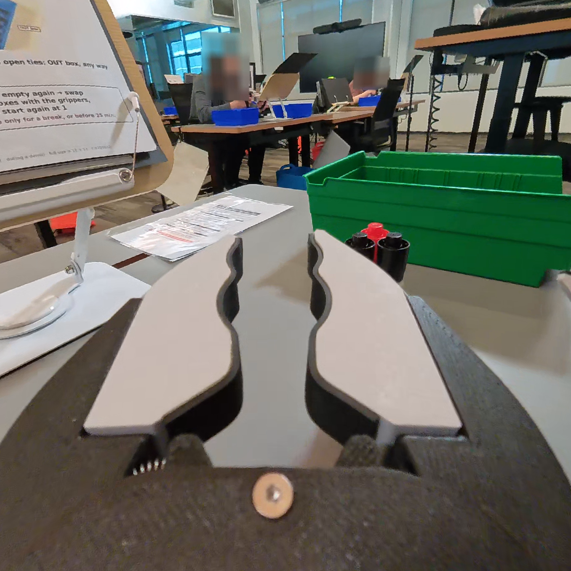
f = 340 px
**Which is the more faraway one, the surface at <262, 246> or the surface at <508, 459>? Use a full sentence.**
Between the surface at <262, 246> and the surface at <508, 459>, the one lying at greater depth is the surface at <262, 246>.

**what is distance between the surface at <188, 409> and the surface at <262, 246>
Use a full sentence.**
Measured in 3D, the distance from the surface at <188, 409> to the surface at <262, 246> is 17.3 inches.

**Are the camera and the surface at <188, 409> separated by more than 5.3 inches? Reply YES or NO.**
NO

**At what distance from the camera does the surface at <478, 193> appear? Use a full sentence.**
The range from the camera to the surface at <478, 193> is 13.3 inches.

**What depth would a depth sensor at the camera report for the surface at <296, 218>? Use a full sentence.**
The distance between the lens and the surface at <296, 218> is 23.5 inches.

